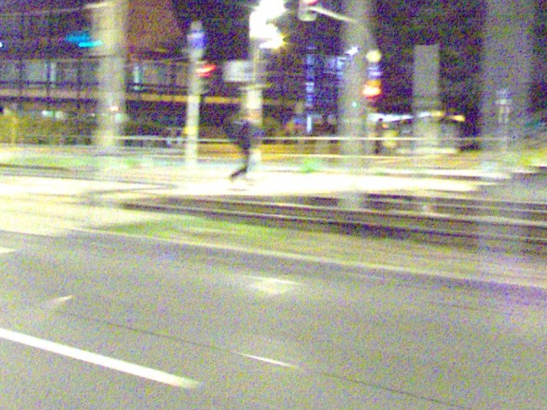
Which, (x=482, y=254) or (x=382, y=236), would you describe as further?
(x=382, y=236)

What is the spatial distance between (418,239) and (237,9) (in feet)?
205

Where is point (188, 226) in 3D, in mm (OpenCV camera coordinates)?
(-1066, 243, 10539)

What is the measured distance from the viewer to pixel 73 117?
220 feet

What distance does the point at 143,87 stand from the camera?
200 ft

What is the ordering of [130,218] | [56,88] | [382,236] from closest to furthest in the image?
[382,236]
[130,218]
[56,88]

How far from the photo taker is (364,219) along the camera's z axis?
1290 centimetres

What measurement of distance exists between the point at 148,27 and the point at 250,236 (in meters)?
54.1

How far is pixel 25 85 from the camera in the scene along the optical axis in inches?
2609

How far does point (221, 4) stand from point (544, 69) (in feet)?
99.1

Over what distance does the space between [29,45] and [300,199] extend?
56.2 meters

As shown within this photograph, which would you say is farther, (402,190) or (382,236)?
(402,190)

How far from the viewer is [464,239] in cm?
1023

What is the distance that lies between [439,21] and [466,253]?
30061 millimetres

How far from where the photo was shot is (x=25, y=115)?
2745 inches

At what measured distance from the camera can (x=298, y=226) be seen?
11.7m

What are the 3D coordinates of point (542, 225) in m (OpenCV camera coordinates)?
(3.42, 0.23, 11.18)

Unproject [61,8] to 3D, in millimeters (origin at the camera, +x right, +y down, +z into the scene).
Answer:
(-16733, -14970, 64307)

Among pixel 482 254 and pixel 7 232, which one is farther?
pixel 7 232

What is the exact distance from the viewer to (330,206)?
15.7m

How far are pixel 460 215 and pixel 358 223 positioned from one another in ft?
5.70

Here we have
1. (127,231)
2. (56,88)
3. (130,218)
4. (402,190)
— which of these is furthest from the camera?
(56,88)

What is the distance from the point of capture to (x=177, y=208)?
13259mm
